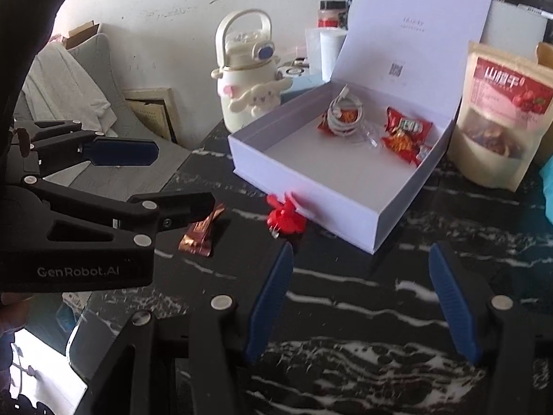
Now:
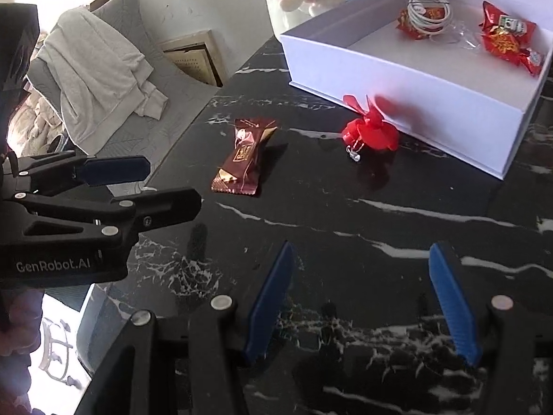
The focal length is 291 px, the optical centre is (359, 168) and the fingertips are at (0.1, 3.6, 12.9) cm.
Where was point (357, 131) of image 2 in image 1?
[275, 220]
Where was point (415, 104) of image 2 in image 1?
[316, 201]
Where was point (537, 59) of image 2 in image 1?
[424, 156]
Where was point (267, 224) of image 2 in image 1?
[216, 276]
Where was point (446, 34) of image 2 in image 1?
[356, 134]
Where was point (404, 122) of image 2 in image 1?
[309, 211]
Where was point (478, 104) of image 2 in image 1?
[351, 208]
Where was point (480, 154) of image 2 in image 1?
[357, 238]
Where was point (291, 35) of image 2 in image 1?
[235, 137]
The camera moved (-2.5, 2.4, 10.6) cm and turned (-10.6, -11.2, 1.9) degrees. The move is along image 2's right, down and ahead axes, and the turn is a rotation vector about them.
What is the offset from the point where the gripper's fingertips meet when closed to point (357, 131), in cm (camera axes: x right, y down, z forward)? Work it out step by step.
Match in image 1: (275, 220)
Lens distortion: too large to triangulate
Depth ≈ 19.0 cm
Right of the camera = (x − centre x) × depth ÷ focal length = (357 − 359) × 19.0 ÷ 291 = -0.1 cm
Down from the camera = (y − centre y) × depth ÷ focal length = (131 − 168) × 19.0 ÷ 291 = -2.4 cm
Offset = (right, down, depth) − fingertips = (-0.1, -2.4, 19.0) − (0.1, 3.6, 12.9) = (-0.2, -6.0, 6.1) cm
Would closing now pinch that exact spot? no
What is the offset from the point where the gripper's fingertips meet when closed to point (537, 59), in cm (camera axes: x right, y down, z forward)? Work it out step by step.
Match in image 1: (424, 156)
Lens distortion: too large to triangulate
Depth ≈ 24.8 cm
Right of the camera ≈ 18.6 cm
Down from the camera ≈ -11.5 cm
Offset = (right, down, depth) − fingertips = (18.6, -11.5, 24.8) − (0.1, 3.6, 12.9) = (18.5, -15.1, 11.9) cm
Would closing now pinch that exact spot? no
